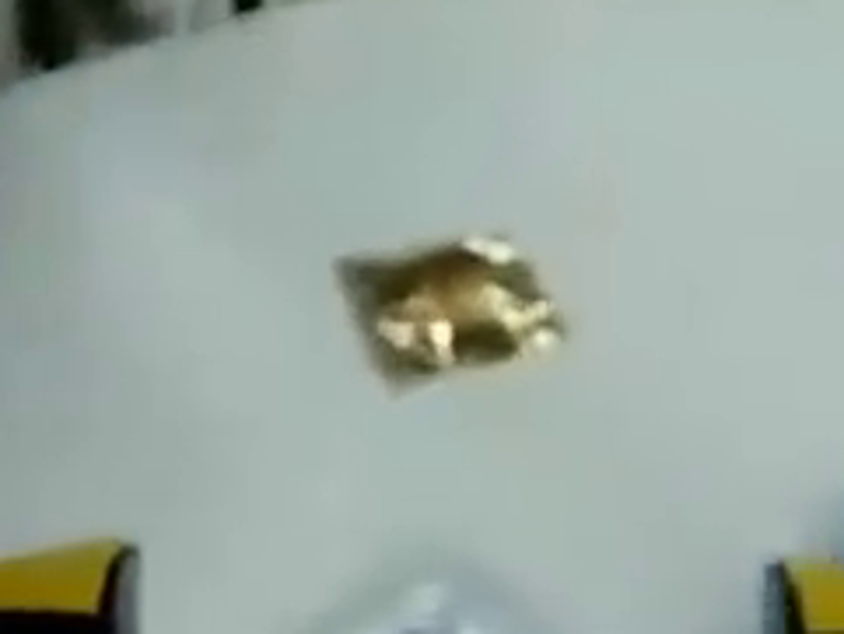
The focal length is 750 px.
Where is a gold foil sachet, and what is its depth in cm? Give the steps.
Location: (443, 306)
Edges: (363, 325), (537, 284)
Size in pixels = √((537 - 363)² + (325 - 284)²) = 179 px
Actual size ≈ 6.3 cm
Distance = focal length · actual size / size in pixels = 750 · 6.3 / 179 = 26.4 cm
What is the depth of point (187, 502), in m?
0.185
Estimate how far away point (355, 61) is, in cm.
41.0
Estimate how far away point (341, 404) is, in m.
0.218
